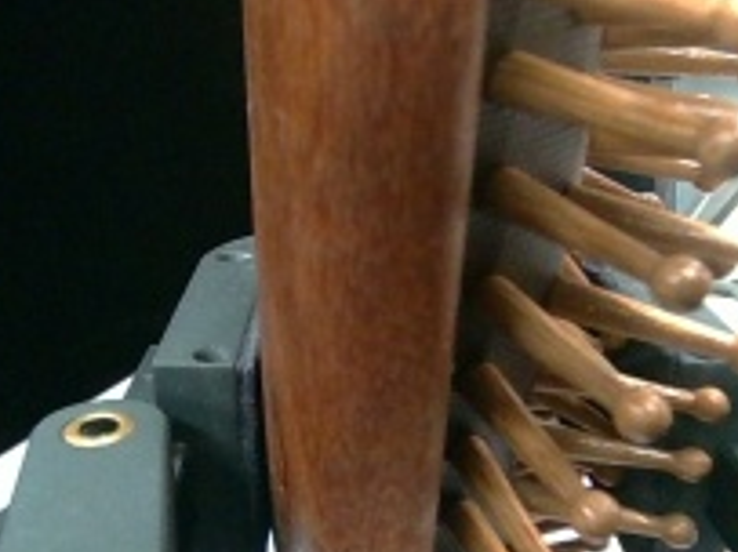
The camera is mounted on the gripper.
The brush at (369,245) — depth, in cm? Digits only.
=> 5.9
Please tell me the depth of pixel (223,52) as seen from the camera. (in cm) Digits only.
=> 132.4
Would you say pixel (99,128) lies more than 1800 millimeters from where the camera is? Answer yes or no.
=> no
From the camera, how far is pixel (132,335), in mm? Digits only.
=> 1324
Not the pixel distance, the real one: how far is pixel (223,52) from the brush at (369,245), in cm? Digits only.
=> 133.8
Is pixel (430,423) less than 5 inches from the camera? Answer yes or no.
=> yes
